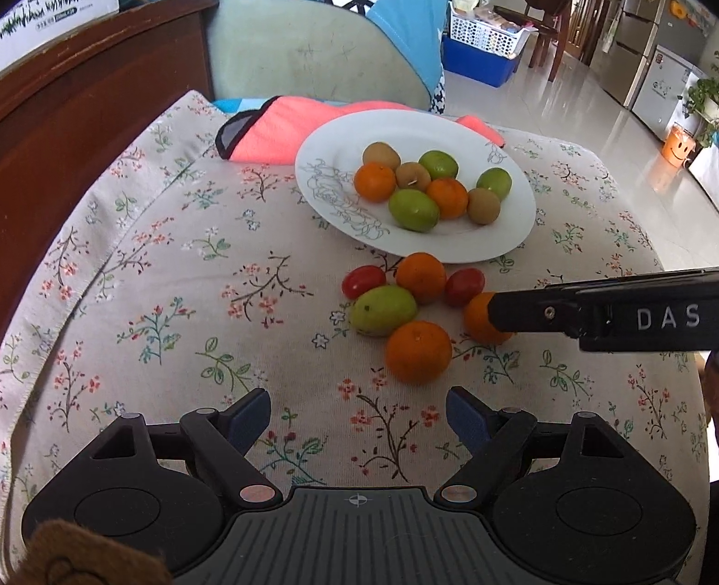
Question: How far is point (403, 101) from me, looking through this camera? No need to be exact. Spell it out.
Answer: sixteen inches

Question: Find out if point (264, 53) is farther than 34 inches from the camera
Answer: no

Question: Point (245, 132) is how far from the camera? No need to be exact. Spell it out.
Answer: eleven inches

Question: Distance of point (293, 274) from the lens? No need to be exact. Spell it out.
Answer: nine inches

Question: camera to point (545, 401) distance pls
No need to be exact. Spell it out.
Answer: seven inches

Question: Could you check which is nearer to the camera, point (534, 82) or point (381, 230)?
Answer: point (381, 230)

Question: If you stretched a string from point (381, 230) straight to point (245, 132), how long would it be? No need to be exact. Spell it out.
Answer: six inches

